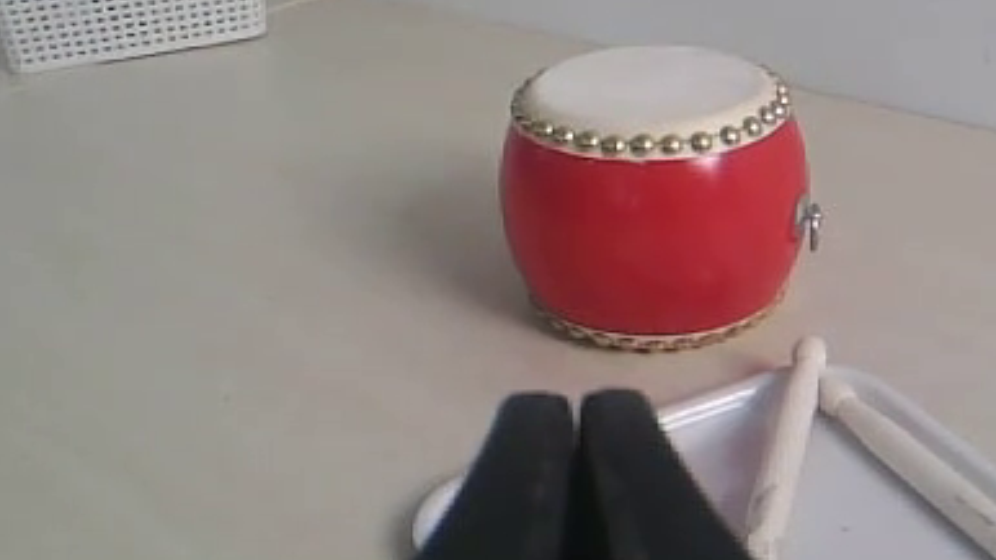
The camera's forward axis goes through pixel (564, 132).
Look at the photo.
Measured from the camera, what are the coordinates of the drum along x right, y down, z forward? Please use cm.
(4.0, 3.4, 51.7)

